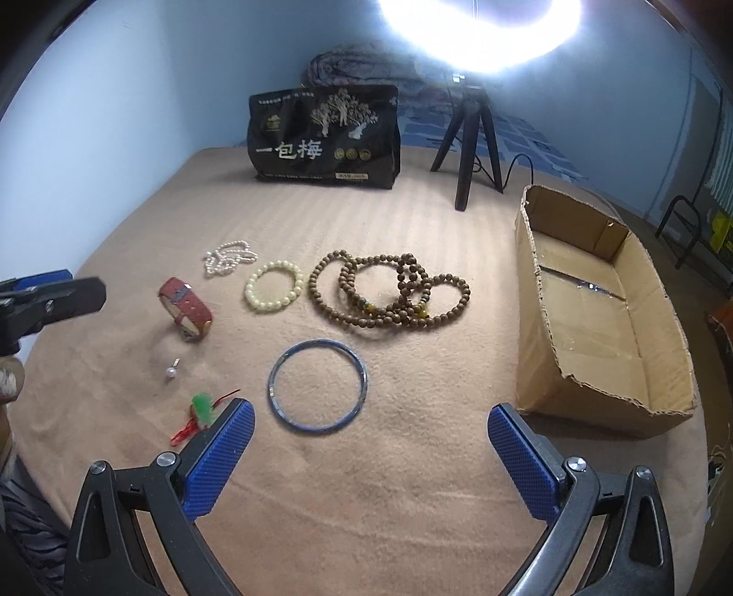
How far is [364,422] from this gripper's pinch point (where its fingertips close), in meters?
0.055

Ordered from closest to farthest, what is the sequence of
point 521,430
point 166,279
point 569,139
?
point 521,430
point 166,279
point 569,139

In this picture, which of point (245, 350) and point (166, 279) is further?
point (166, 279)

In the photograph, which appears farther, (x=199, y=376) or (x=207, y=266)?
(x=207, y=266)

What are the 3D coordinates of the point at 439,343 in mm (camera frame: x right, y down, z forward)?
(54, 19, 211)

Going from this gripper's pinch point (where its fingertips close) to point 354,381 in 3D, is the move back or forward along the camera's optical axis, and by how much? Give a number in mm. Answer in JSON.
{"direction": "forward", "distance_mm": 64}

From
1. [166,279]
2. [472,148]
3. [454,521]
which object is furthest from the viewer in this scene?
[472,148]

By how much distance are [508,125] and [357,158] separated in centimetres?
97.3

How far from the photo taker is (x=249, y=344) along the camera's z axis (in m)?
0.212

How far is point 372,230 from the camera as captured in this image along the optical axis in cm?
30.2

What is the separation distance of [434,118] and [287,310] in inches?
35.05

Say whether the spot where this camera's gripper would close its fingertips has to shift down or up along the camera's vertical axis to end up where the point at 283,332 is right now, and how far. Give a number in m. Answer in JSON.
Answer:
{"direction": "up", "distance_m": 0.026}

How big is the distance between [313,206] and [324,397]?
0.830 ft

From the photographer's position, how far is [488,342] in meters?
0.210

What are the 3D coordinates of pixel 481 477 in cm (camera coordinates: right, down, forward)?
(7.2, 10.1, 14.9)

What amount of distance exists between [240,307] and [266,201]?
199mm

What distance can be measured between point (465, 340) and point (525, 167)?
1.635ft

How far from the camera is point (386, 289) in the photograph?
246 mm

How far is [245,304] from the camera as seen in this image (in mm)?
238

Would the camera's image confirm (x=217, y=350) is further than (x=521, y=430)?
Yes

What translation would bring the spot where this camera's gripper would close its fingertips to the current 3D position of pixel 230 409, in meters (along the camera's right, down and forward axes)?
(-0.052, -0.003, -0.037)

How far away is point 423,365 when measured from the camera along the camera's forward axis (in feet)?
0.655

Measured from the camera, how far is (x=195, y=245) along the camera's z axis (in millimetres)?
299

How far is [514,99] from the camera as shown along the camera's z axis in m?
1.017

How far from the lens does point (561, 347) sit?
0.197 m

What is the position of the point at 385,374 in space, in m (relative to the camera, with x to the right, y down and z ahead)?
(0.012, 0.039, 0.196)

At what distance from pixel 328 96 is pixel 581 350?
419 mm
